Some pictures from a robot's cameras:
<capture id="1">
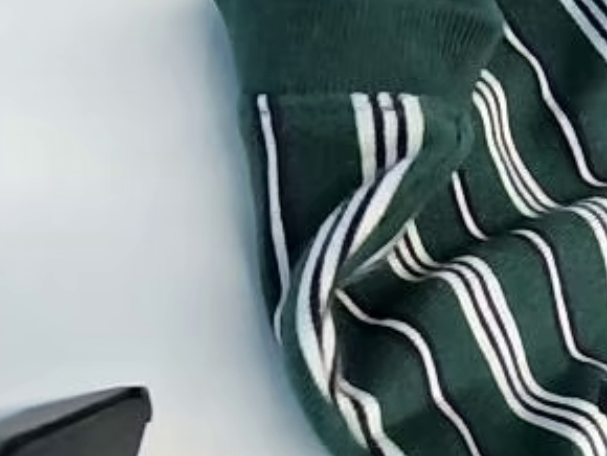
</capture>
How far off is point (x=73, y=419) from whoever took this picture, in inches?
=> 3.2 inches.
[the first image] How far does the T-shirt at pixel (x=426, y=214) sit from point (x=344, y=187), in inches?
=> 0.9 inches.
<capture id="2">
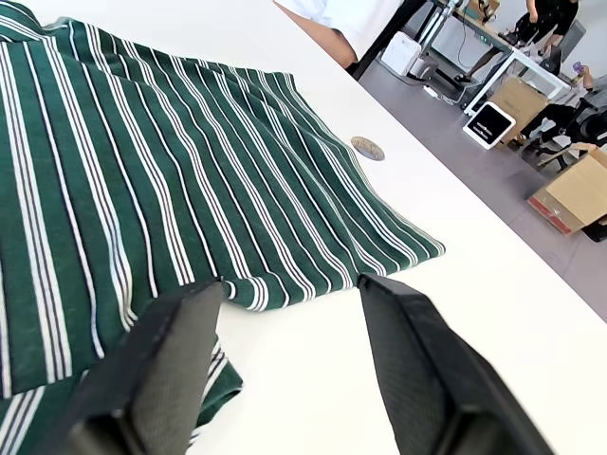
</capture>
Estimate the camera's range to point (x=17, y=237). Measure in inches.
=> 5.7 inches.
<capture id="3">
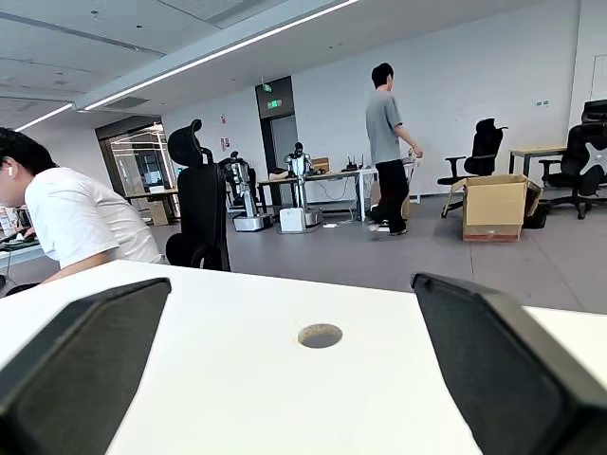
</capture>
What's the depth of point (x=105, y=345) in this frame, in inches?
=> 2.7 inches.
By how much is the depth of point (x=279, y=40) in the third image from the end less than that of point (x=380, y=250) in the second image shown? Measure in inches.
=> 5.6 inches.
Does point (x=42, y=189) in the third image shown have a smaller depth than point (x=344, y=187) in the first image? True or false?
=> False.
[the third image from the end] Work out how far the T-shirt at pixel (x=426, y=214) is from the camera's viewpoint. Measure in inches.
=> 5.2 inches.
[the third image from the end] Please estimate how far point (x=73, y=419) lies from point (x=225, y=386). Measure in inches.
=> 1.3 inches.
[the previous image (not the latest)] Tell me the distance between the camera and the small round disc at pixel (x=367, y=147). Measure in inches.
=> 15.4 inches.
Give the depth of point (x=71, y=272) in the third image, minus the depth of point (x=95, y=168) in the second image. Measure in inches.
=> 27.7 inches.
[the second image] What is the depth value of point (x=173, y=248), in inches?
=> 7.1 inches.
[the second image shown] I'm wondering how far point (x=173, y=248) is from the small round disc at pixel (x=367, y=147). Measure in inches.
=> 11.9 inches.
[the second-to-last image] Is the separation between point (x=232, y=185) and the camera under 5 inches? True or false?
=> False.
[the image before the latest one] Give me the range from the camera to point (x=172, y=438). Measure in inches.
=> 2.5 inches.
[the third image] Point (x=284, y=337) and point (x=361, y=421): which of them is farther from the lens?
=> Point (x=284, y=337).
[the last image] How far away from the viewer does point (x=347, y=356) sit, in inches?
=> 11.5 inches.
